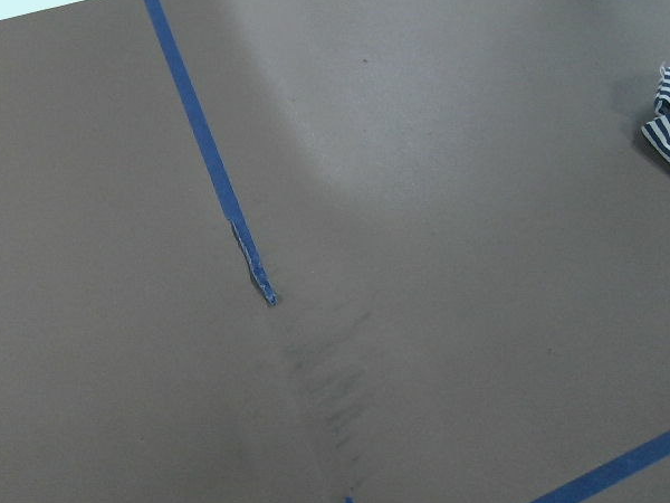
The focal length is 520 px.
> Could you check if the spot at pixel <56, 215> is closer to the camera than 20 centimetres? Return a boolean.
False
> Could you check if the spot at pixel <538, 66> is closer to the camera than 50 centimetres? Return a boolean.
True
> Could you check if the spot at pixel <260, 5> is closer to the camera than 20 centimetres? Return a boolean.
False
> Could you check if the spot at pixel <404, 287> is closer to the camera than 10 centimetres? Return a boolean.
False
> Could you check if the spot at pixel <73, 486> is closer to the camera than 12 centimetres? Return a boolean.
False
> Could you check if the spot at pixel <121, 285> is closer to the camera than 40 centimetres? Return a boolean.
True
